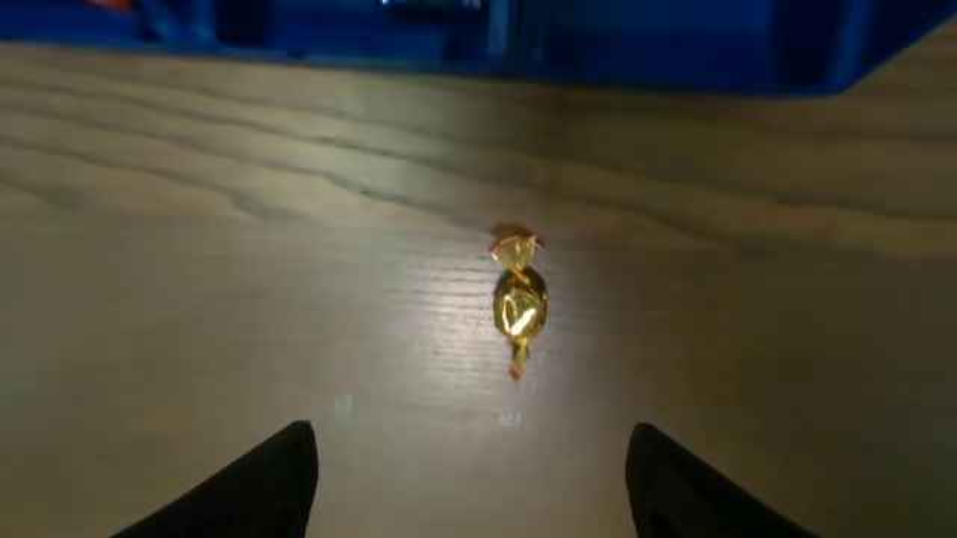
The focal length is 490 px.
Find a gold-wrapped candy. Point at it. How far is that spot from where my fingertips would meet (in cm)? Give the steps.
Where the fingertips would meet: at (477, 424), depth ≈ 9.9 cm
Gold-wrapped candy: at (519, 304), depth ≈ 19.6 cm
Ahead = object depth − fingertip depth = 19.6 − 9.9 = 9.7 cm
Right of the fingertips ≈ 1.7 cm
Down from the fingertips ≈ -1.8 cm
Distance = √(ahead² + right² + down²) = √(9.7² + 1.7² + (-1.8)²) = 10.0 cm
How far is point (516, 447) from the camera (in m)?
0.225
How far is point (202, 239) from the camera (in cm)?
20.7
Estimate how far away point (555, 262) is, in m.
0.204
